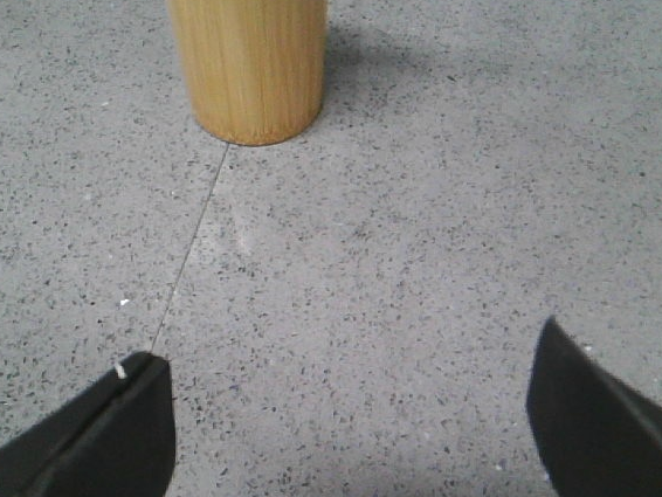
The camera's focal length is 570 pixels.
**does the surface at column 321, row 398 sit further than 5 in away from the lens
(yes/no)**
yes

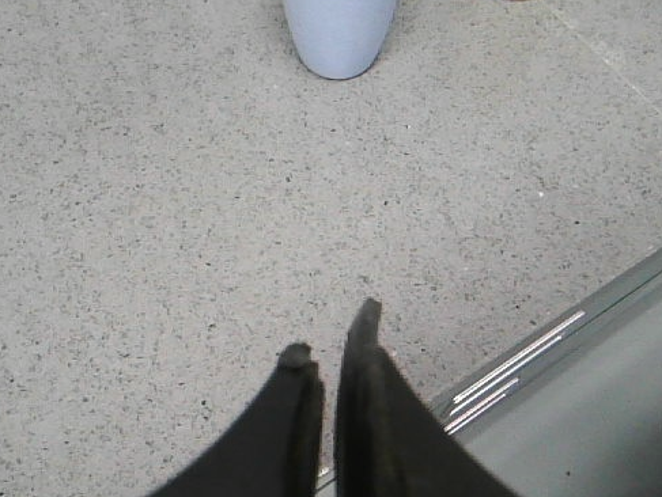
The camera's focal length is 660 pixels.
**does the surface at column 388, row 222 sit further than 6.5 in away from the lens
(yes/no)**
yes

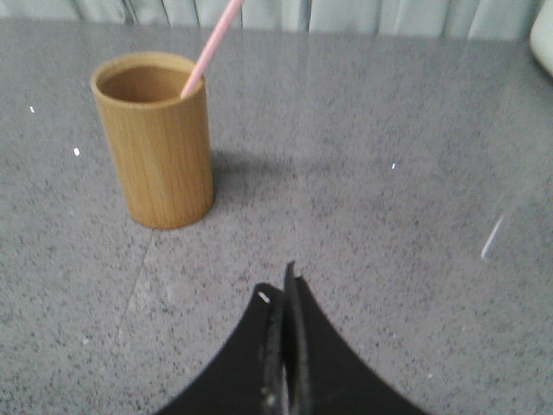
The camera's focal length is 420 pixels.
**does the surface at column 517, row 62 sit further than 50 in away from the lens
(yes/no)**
no

